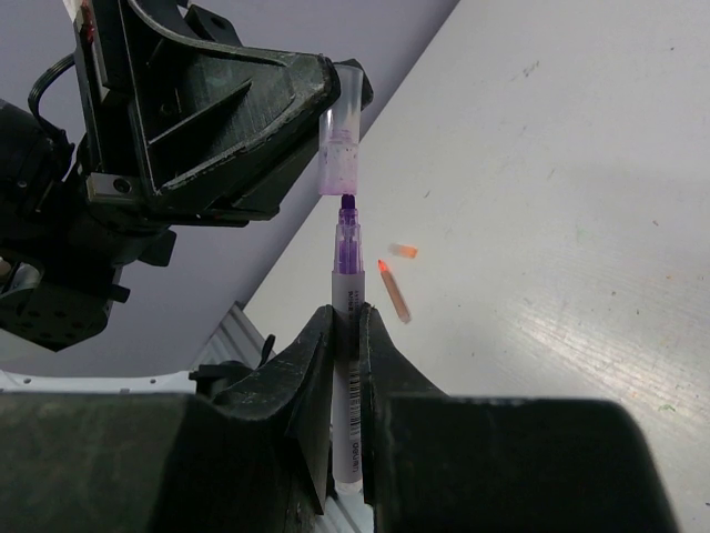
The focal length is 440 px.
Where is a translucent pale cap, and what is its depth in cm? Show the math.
Location: (338, 121)
Opposite edges: (336, 194), (343, 65)
Apparent size = √((343 - 336)² + (194 - 65)²) = 129 px
Real size ≈ 3.8 cm
Distance = focal length × real size / apparent size = 440 × 3.8 / 129 = 13.0 cm
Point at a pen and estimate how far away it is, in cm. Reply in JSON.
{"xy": [348, 274], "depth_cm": 14.0}
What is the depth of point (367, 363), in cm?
9.6
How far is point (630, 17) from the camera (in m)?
0.516
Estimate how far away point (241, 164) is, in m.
0.151
